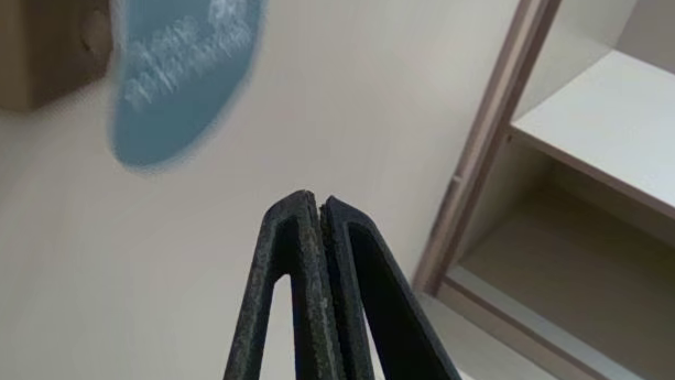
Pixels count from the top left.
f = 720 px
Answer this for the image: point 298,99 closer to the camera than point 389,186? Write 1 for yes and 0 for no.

1

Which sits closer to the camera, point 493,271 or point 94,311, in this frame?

point 94,311

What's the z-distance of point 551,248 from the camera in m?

1.45 meters

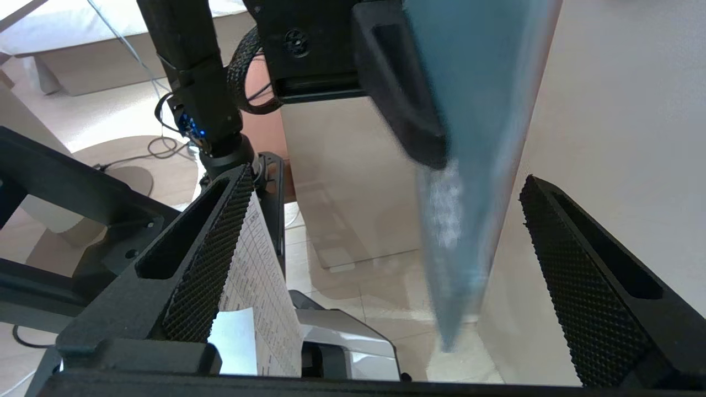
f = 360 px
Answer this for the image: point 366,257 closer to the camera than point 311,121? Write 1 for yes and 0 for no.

0

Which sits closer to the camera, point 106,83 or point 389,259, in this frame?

point 389,259

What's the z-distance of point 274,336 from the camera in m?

0.40 meters

